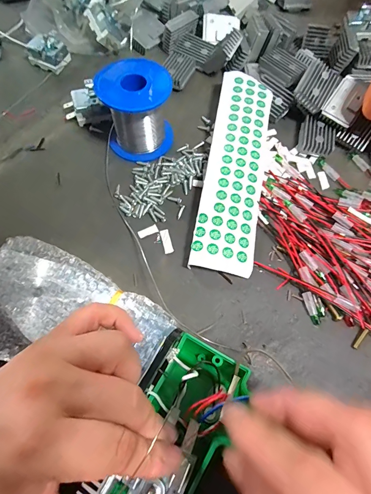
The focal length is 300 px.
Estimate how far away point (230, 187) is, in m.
0.281
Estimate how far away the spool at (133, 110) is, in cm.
28.3
